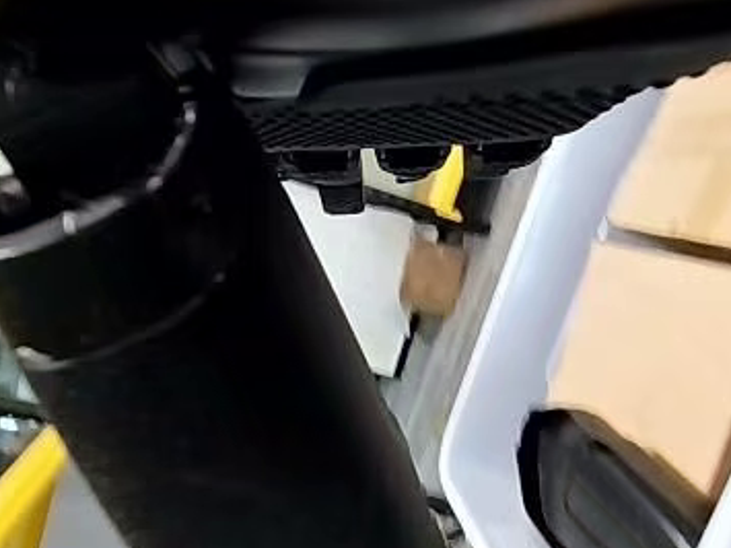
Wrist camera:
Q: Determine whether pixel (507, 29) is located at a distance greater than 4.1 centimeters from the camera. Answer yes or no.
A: yes
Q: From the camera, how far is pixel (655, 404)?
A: Looks like 50.2 centimeters.
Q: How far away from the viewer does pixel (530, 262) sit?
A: I'd estimate 68.3 centimeters.
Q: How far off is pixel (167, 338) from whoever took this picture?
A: It's 5.6 centimeters away.
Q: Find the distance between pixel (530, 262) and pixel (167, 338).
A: Straight line: 65.8 centimeters.
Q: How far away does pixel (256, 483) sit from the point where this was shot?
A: Pixel (256, 483) sits about 6.2 centimeters away.
